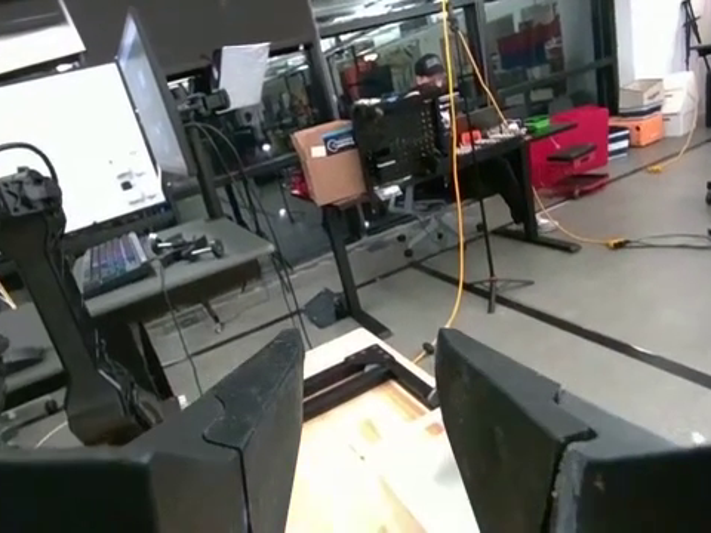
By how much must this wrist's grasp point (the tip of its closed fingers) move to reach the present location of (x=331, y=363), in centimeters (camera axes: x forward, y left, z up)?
(66.8, 4.5, -13.9)

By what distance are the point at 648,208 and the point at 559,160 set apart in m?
0.741

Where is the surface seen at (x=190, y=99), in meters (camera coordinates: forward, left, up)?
(1.208, 0.427, 0.430)

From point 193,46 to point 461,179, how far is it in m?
1.945

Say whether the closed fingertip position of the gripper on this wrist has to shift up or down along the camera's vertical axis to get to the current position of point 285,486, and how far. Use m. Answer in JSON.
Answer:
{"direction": "down", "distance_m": 0.020}

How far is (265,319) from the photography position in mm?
3038

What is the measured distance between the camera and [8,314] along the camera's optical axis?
128.0 centimetres

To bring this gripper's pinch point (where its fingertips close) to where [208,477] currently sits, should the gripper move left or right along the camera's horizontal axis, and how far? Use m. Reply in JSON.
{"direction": "left", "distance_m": 0.019}

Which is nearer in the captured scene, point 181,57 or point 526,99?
point 181,57

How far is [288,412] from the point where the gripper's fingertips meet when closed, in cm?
3.3

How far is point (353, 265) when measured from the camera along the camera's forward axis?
3.710m

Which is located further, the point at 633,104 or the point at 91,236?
the point at 633,104

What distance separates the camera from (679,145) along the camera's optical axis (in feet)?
14.715

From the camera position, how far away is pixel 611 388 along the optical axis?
1.821 meters

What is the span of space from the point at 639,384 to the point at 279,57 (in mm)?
2936

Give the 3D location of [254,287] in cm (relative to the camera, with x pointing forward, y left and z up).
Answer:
(363.9, 78.1, -16.4)

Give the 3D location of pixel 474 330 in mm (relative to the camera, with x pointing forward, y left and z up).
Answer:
(2431, -593, -323)

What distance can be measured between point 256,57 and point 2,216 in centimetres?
283.3

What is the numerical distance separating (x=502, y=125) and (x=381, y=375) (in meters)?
2.596

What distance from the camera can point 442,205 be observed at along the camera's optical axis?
3.367m

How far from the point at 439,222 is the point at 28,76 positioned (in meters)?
2.853

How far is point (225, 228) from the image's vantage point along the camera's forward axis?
1.257 meters

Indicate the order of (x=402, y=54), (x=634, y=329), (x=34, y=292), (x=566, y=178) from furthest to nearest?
(x=566, y=178) → (x=402, y=54) → (x=634, y=329) → (x=34, y=292)

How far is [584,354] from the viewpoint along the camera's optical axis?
2047 millimetres

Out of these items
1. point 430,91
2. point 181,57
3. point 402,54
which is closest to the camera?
point 430,91

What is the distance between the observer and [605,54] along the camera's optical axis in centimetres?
472.0

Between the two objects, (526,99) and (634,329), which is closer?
(634,329)
